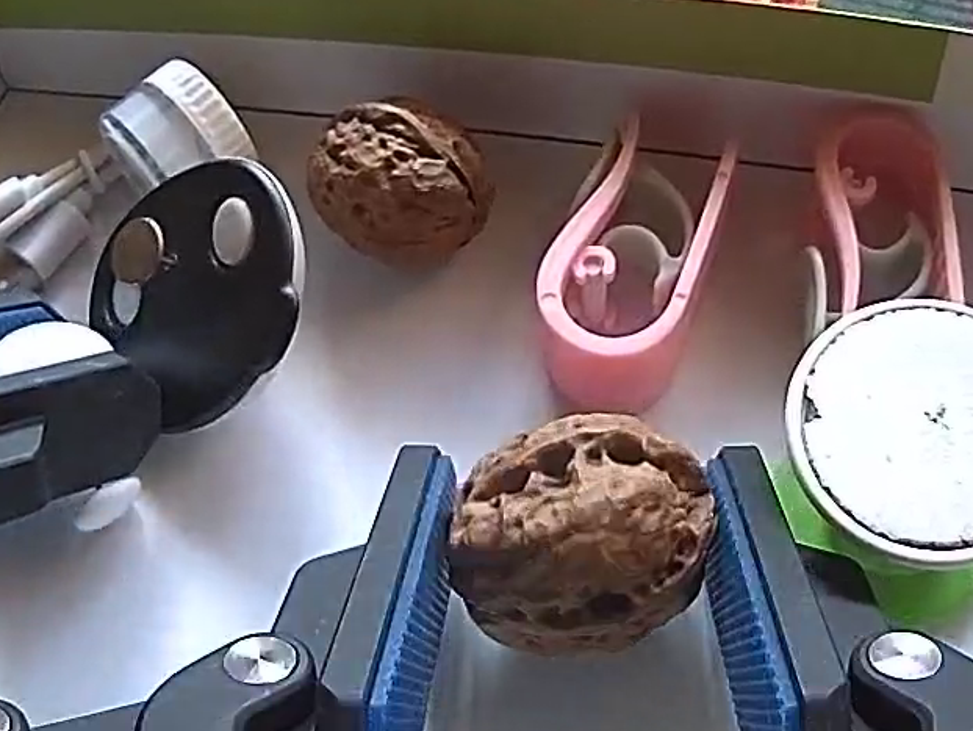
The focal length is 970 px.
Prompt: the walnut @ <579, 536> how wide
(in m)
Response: 0.029 metres

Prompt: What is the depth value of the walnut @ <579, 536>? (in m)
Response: 0.100 metres

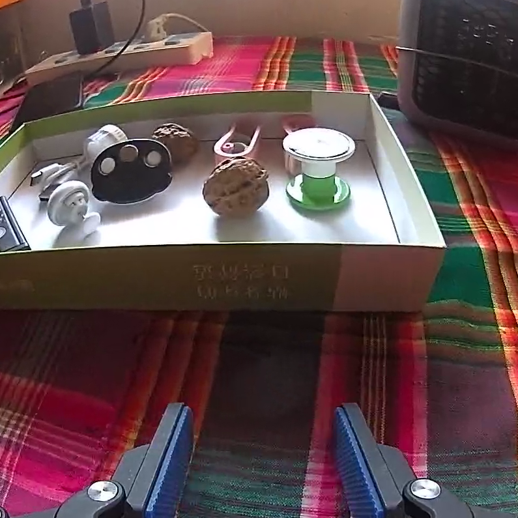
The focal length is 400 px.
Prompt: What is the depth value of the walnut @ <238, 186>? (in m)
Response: 0.176 metres

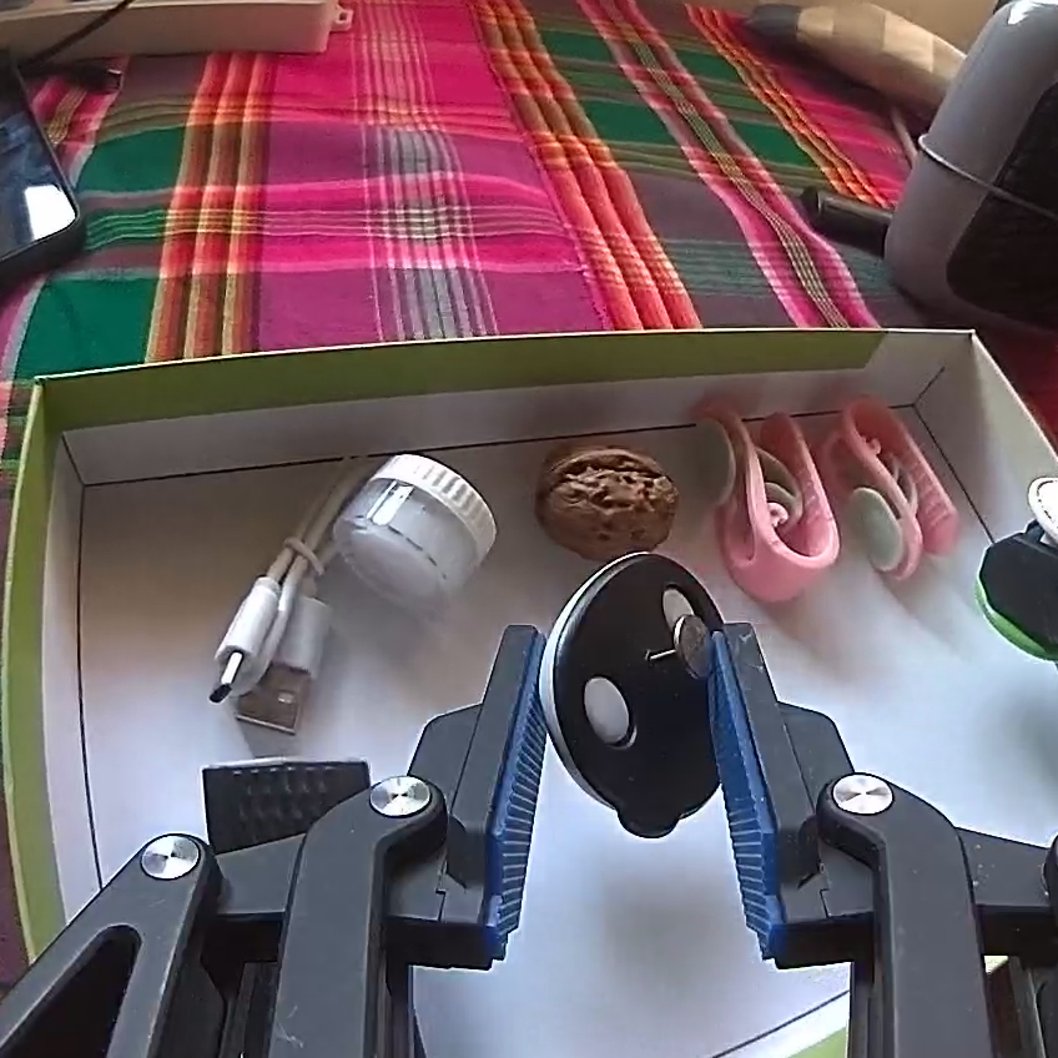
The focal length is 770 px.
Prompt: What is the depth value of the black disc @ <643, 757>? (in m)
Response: 0.110 metres

